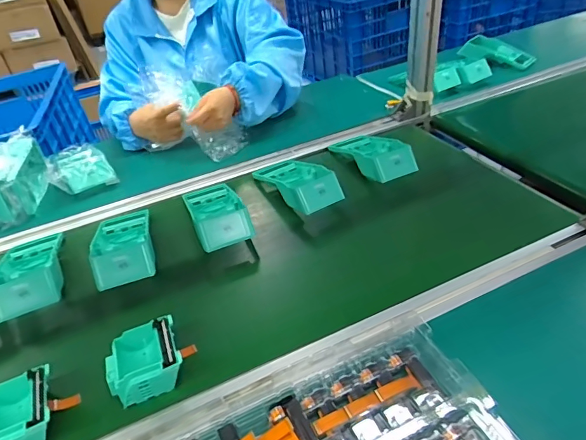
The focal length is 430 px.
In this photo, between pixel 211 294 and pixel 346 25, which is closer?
pixel 211 294

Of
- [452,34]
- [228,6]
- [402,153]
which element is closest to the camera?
[402,153]

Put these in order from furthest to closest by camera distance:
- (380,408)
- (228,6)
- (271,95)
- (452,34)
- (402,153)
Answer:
(452,34)
(228,6)
(271,95)
(402,153)
(380,408)

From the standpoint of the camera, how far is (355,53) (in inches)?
83.14

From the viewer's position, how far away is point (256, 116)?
0.923 meters

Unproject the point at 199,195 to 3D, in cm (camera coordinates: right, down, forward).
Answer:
(-16.9, -4.4, 76.7)

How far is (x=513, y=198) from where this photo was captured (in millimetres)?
804

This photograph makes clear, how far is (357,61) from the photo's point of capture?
2123 millimetres

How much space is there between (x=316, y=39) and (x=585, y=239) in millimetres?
2099

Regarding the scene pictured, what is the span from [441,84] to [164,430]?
1.052 meters

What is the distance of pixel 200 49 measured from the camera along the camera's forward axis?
106.1 centimetres

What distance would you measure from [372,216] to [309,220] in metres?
0.321

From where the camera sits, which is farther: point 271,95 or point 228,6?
point 228,6

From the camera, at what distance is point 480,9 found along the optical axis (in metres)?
2.277

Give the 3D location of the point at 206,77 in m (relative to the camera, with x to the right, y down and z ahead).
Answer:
(-0.209, -0.343, 1.034)

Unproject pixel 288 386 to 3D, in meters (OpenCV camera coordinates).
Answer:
(-0.004, 0.159, 0.412)

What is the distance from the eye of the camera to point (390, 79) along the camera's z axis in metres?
1.237

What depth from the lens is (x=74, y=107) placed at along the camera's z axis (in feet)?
4.906

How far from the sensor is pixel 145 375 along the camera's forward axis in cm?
44.7

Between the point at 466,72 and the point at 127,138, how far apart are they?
0.908 metres

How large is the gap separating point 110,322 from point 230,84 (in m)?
0.544

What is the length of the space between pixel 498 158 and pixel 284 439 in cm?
78.4

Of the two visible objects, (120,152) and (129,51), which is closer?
(120,152)
